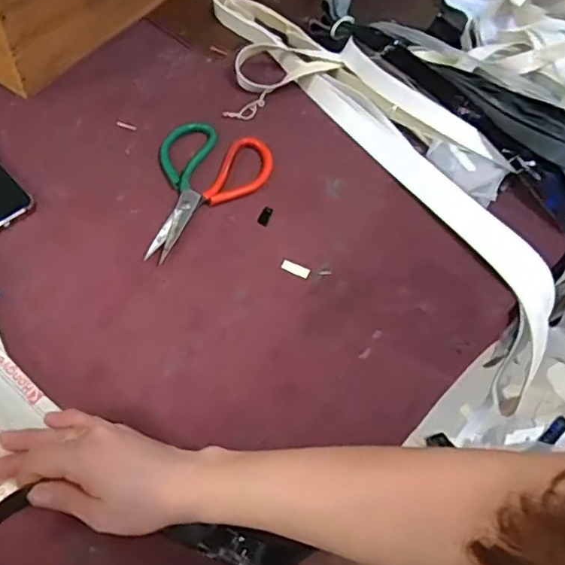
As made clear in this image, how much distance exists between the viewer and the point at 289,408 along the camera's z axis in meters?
0.508

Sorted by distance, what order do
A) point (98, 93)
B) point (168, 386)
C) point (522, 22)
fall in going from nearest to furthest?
point (168, 386) < point (98, 93) < point (522, 22)

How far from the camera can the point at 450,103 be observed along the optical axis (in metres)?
0.670

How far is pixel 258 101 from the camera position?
0.688 metres

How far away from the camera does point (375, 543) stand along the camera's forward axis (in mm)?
367

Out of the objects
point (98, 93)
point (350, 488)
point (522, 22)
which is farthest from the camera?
point (522, 22)

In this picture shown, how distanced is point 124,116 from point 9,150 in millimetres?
136

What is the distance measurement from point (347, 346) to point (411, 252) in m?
0.122

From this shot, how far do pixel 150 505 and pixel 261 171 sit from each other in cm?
36.4

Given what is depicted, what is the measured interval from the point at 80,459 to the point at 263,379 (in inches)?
6.80

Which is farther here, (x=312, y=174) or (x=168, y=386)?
(x=312, y=174)

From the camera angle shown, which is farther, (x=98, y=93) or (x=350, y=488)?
(x=98, y=93)

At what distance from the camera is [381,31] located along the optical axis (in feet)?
2.320

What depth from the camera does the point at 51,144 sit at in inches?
24.15

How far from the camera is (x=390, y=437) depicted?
1.668 feet

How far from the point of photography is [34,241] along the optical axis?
557 millimetres

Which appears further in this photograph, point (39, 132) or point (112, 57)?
point (112, 57)

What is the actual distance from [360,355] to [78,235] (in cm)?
29.6

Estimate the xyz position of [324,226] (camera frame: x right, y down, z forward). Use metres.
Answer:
(0.043, -0.059, 0.612)

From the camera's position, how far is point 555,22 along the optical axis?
0.730m

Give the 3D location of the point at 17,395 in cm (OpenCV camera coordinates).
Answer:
(-21.3, 9.1, 45.9)

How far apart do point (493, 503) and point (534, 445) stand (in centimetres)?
98.8

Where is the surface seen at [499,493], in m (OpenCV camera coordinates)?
(0.118, 0.115, 0.345)
